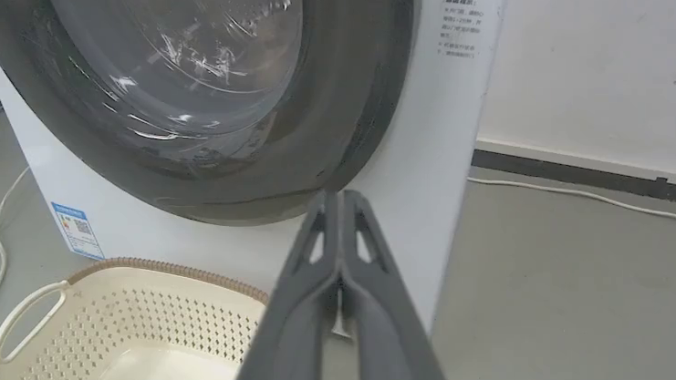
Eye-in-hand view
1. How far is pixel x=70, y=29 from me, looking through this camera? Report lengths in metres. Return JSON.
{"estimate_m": 0.482}
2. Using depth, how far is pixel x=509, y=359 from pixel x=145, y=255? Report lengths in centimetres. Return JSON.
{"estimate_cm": 55.5}
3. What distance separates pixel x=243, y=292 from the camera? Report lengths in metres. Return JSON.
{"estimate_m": 0.545}
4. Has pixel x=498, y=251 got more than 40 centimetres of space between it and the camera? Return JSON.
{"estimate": true}
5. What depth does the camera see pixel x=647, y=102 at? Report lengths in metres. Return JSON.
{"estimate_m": 0.814}
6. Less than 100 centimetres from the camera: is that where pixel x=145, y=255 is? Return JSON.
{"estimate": true}
